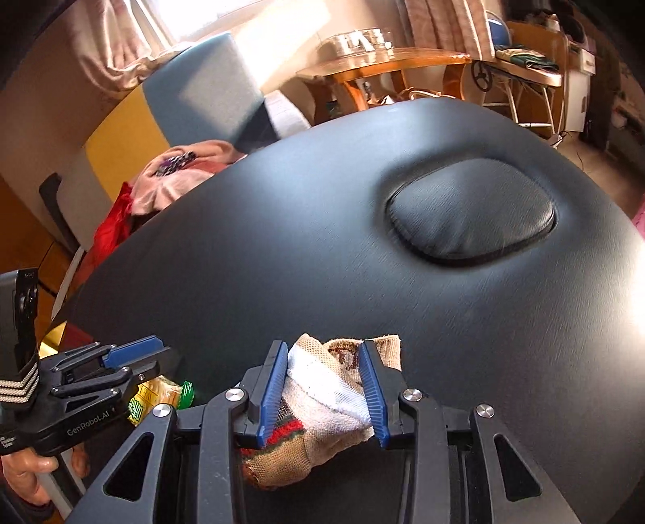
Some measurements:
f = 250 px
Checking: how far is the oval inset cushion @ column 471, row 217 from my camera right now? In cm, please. approximately 15.6 centimetres
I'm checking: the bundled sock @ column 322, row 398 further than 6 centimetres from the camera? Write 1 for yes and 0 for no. 1
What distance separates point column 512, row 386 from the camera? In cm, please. approximately 9.1 centimetres
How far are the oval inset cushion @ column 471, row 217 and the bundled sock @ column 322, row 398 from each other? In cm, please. approximately 15.9 centimetres
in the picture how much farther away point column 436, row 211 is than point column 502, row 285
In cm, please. approximately 4.8 centimetres
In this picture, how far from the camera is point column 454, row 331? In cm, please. approximately 12.0 centimetres
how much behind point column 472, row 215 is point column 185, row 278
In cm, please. approximately 7.1 centimetres
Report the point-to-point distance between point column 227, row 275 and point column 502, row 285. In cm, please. approximately 21.0 centimetres
